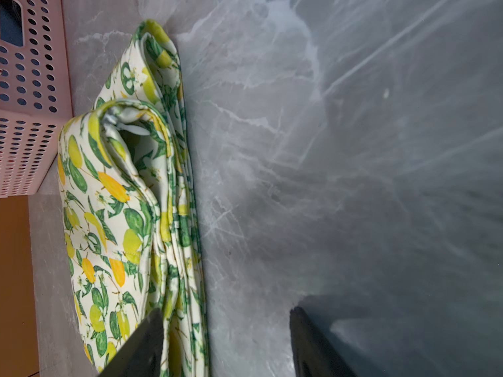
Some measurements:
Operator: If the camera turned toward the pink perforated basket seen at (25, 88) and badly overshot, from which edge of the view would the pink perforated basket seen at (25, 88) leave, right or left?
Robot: right
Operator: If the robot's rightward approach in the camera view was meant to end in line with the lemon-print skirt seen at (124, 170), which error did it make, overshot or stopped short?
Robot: overshot
